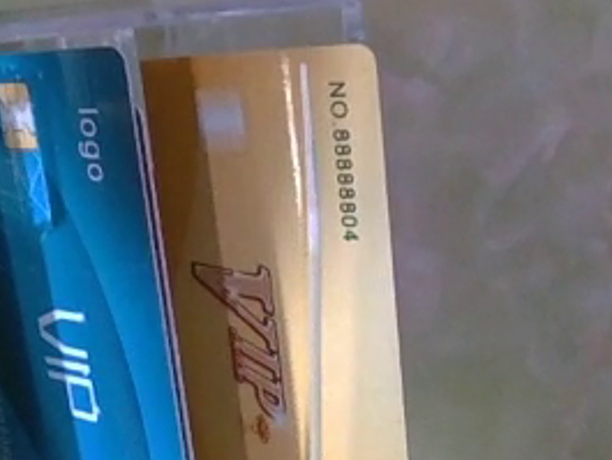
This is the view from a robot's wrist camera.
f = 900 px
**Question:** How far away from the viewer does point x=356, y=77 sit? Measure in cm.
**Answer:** Around 13.1 centimeters

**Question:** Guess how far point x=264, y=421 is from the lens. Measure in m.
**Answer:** Around 0.157 meters

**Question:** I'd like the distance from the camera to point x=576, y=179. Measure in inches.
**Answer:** Around 8.6 inches

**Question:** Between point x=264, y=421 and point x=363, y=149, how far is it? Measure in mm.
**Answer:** Around 53 millimeters

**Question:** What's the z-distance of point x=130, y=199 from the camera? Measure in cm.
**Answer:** Around 13.6 centimeters

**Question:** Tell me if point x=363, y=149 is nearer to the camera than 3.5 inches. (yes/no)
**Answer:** No

